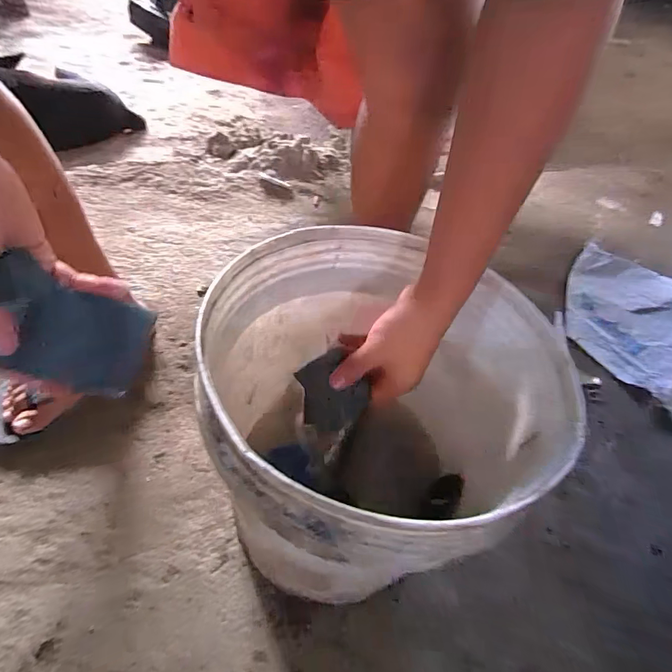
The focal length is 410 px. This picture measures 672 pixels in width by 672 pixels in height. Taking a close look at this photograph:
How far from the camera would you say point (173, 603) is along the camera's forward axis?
17.58 inches

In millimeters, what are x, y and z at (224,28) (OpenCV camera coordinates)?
(-244, -677, 899)

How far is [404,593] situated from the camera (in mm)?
483

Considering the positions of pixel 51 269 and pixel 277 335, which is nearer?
pixel 51 269

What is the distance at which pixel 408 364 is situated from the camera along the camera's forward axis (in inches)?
14.25

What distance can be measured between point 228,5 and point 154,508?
99.9cm

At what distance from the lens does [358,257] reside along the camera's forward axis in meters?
0.427

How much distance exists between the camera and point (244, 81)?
3.192 feet

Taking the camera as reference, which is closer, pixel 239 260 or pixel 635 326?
pixel 239 260

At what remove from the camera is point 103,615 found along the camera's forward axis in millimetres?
429

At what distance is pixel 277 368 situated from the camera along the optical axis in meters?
0.498

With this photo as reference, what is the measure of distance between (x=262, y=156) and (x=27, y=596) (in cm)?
98.3

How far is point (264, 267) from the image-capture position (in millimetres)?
380

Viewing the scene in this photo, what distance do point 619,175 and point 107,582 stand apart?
1652 millimetres

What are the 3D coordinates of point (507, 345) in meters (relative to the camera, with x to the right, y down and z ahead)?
(0.166, 0.010, 0.394)

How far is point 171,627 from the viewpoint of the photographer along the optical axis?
432mm

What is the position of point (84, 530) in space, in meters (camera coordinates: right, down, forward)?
(-0.297, 0.231, 0.484)

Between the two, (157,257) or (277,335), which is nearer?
(277,335)

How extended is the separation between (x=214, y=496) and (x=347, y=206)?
766 mm

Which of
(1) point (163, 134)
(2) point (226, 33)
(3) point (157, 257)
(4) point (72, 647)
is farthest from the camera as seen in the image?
(1) point (163, 134)

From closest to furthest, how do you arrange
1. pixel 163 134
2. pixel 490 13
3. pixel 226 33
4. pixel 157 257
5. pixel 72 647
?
pixel 490 13, pixel 72 647, pixel 157 257, pixel 226 33, pixel 163 134

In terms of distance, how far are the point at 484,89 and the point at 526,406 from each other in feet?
0.836
